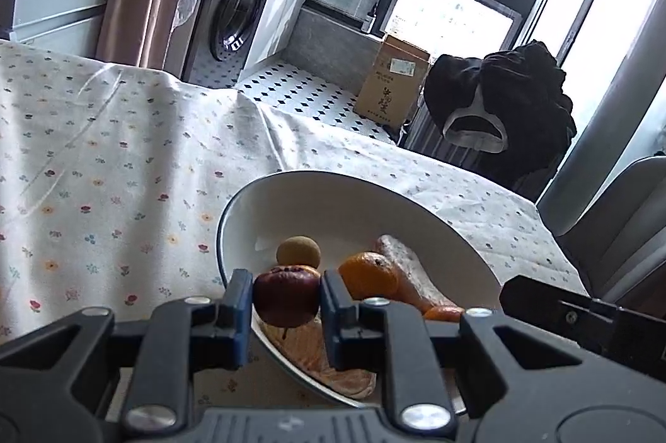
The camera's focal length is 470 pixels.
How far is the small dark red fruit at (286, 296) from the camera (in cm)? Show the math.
True size ≈ 1.9 cm
Edges: (286, 266), (286, 328)
Apparent size = 328 - 266 = 62 px
Distance from the camera = focal length · true size / apparent size = 470 · 1.9 / 62 = 14.4 cm
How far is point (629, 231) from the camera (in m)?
0.968
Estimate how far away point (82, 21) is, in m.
1.018
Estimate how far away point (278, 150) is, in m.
0.438
